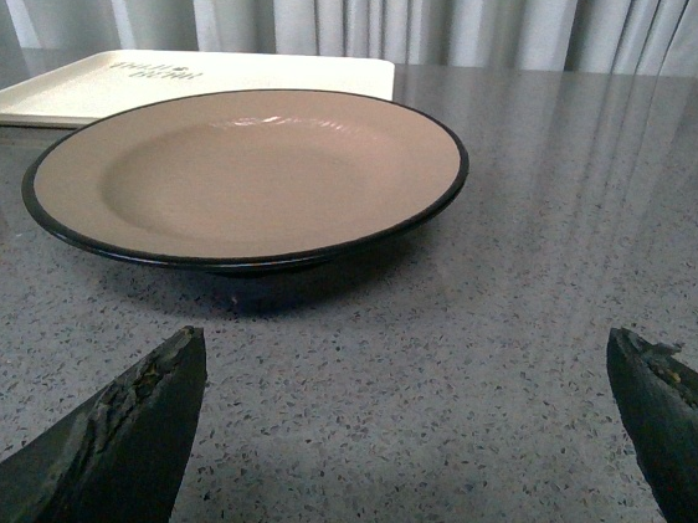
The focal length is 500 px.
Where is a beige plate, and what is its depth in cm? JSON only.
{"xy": [246, 180], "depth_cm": 29.9}
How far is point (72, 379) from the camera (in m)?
0.19
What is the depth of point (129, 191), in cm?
26.3
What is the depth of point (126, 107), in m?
0.49
